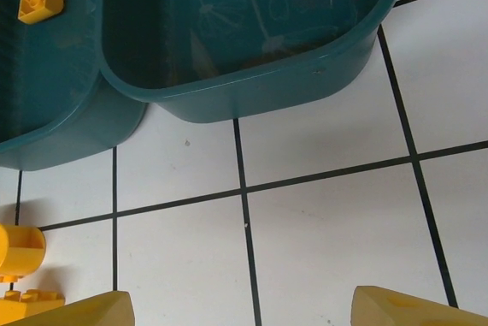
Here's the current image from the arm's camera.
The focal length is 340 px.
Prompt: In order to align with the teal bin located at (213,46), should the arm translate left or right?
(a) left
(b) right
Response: (a)

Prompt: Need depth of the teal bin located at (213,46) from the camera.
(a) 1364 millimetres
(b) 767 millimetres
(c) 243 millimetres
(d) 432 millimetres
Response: (c)

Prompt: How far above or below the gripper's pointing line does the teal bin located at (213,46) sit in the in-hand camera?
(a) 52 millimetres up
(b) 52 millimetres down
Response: (a)

